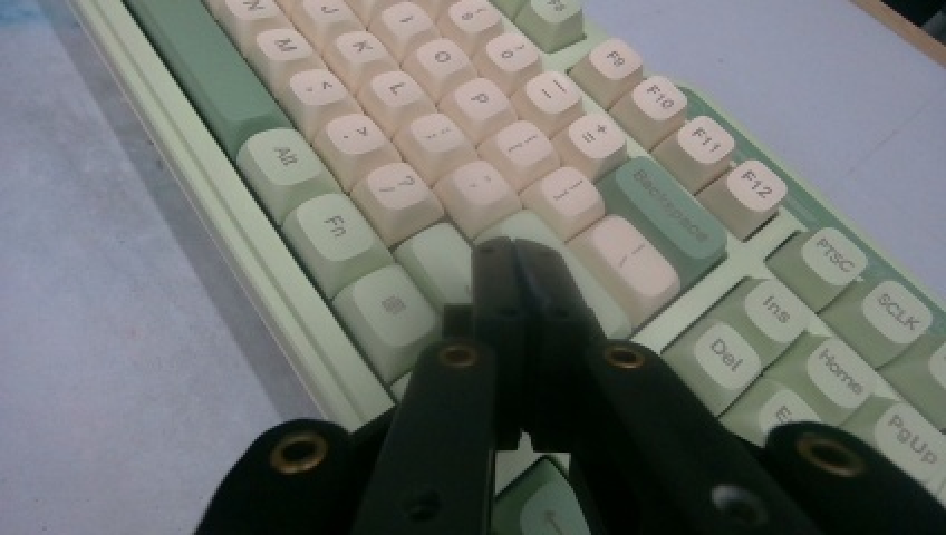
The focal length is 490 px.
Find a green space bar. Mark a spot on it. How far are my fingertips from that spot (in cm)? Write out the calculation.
Where the fingertips would meet: pixel (510, 295), depth ~ 11.2 cm
Green space bar: pixel (237, 108), depth ~ 12.2 cm
Ahead = object depth - fingertip depth = 12.2 - 11.2 = 1.0 cm
Right of the fingertips ~ -6.8 cm
Down from the fingertips ~ -4.7 cm
Total distance = sqrt(ahead**2 + right**2 + down**2) = sqrt(1.0**2 + (-6.8)**2 + (-4.7)**2) = 8.3 cm
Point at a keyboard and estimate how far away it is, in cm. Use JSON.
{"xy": [382, 132], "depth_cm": 13.2}
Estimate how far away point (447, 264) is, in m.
0.109
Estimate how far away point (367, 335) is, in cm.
10.2
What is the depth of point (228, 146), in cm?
12.2
